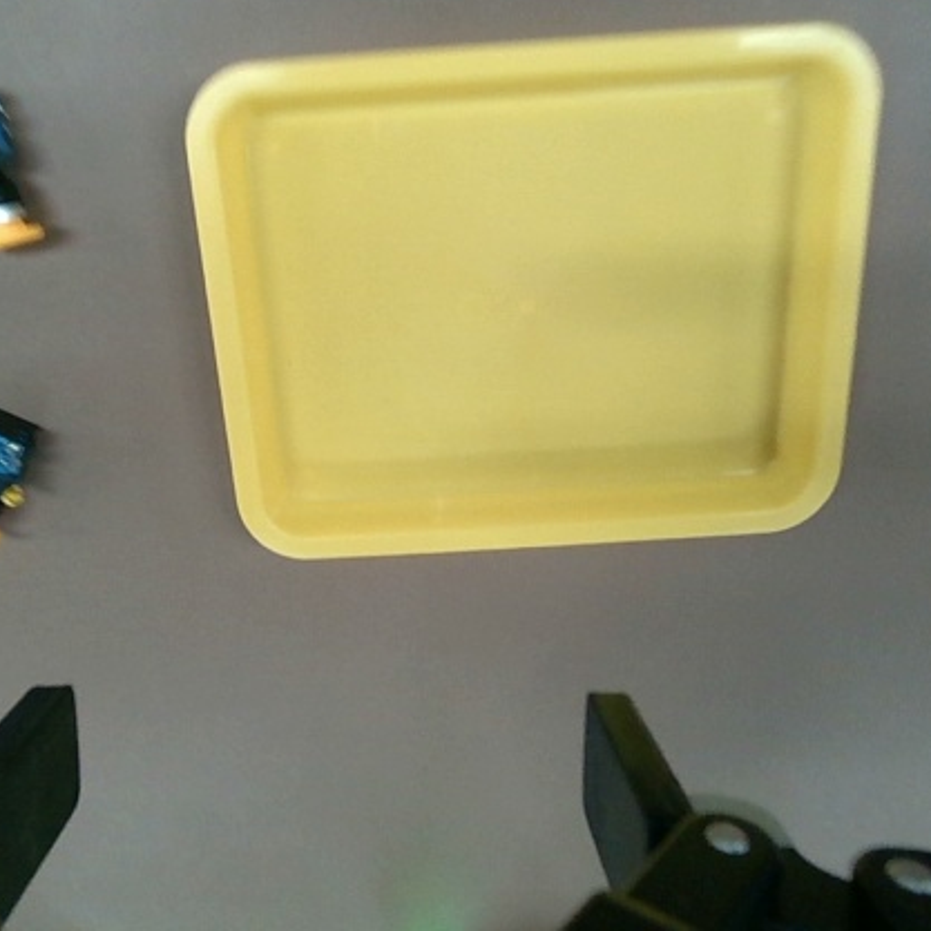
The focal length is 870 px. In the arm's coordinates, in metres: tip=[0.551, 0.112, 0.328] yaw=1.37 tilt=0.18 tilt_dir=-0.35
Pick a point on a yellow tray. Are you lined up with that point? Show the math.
Yellow tray: pixel (534, 289)
Spot straight below the gripper: (388, 334)
Gap right in the picture ≈ 0.079 m
Gap up in the picture ≈ 0.024 m
Picture right, in the arm's axes = (cos(yaw), sin(yaw)) = (cos(1.37), sin(1.37)) = (0.199, 0.980)
Picture up, in the arm's axes = (-sin(yaw), cos(yaw)) = (-0.980, 0.199)
Move = gap right × picture right + gap up × picture up = 0.079 × (0.199, 0.980) + 0.024 × (-0.980, 0.199) = (-0.008, 0.082) m
Target = tip + move = (0.551, 0.112) + (-0.008, 0.082) = (0.543, 0.194) m
Distance to move = √((-0.008)² + 0.082²) = 0.082 m
Lined up (within 0.02 m)? 0.082 ≥ 0.02, so no
